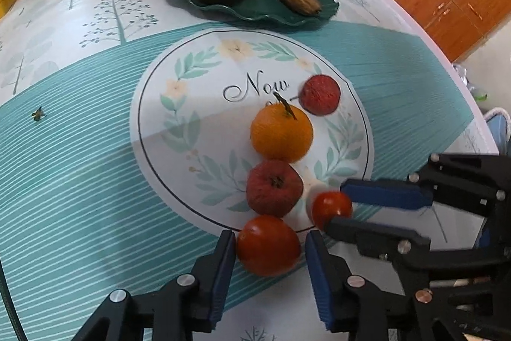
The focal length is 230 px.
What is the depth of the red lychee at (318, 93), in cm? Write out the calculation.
Physical size ≈ 3.1 cm
Endpoints: (303, 84), (338, 105)
Size in pixels = √((338 - 303)² + (105 - 84)²) = 41 px
Depth = focal length · physical size / size in pixels = 230 · 3.1 / 41 = 17.4 cm
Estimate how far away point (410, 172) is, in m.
0.205
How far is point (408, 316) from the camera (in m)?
0.060
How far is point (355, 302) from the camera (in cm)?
7.0
